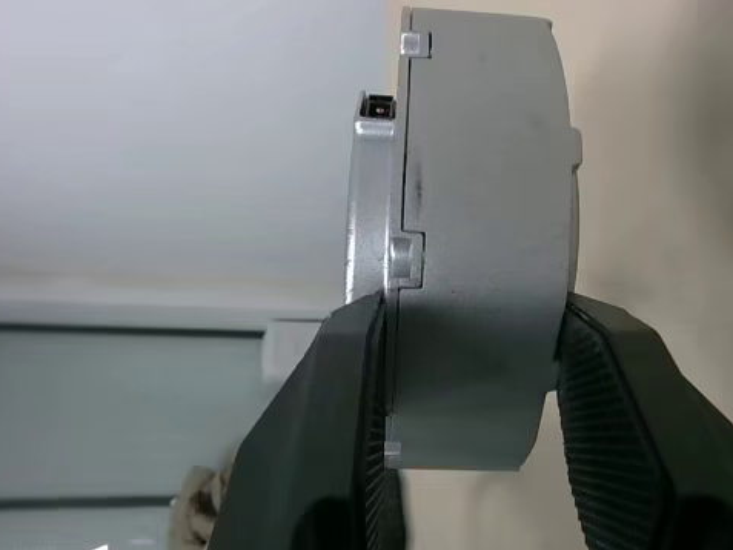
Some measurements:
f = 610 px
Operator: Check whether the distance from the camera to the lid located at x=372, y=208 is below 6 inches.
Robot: yep
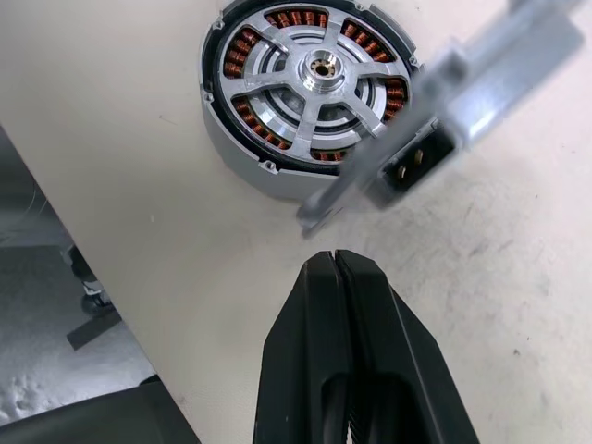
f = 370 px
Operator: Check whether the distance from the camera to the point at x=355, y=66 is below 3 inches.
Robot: nope
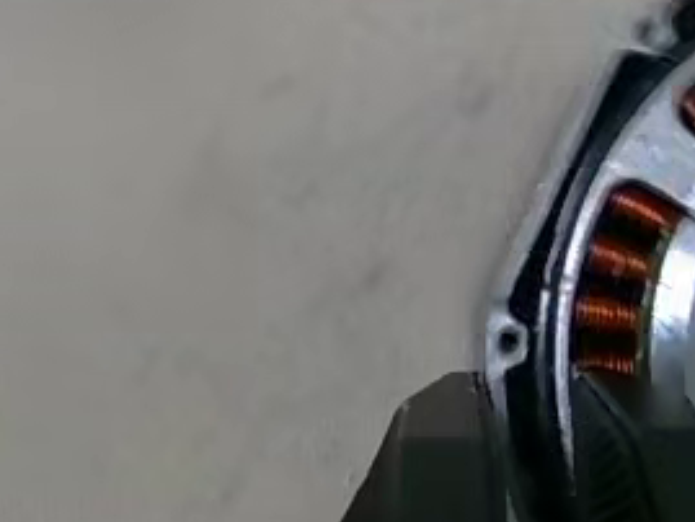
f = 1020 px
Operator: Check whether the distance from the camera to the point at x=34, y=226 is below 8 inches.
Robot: yep
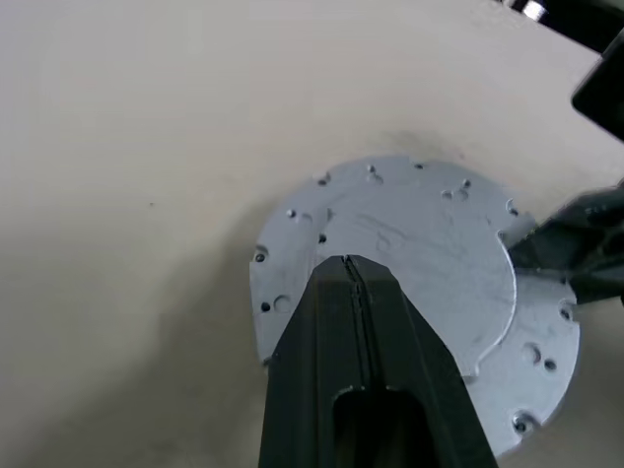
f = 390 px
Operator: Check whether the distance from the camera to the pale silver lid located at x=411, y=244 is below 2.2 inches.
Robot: nope
